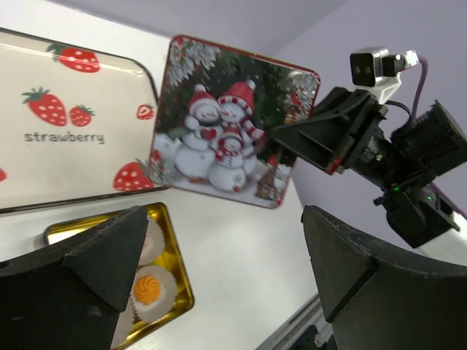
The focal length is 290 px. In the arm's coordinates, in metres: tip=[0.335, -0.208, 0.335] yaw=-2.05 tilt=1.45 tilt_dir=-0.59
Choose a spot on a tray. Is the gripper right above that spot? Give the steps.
Tray: at (78, 106)
Where the gripper would land: (55, 286)
Gap right in the picture ≈ -0.044 m, ignoring height (the point only appears right of the landing spot because of the viewpoint)
Gap up in the picture ≈ 0.269 m
Picture right, in the arm's axes = (cos(yaw), sin(yaw)) = (cos(-2.05), sin(-2.05)) = (-0.461, -0.887)
Picture up, in the arm's axes = (-sin(yaw), cos(yaw)) = (0.887, -0.461)
Move = gap right × picture right + gap up × picture up = -0.044 × (-0.461, -0.887) + 0.269 × (0.887, -0.461) = (0.259, -0.085) m
New position = tip + move = (0.335, -0.208) + (0.259, -0.085) = (0.594, -0.293) m
Length of the move = √(0.259² + (-0.085)²) = 0.273 m
Lined up (within 0.02 m)? 0.273 ≥ 0.02, so no
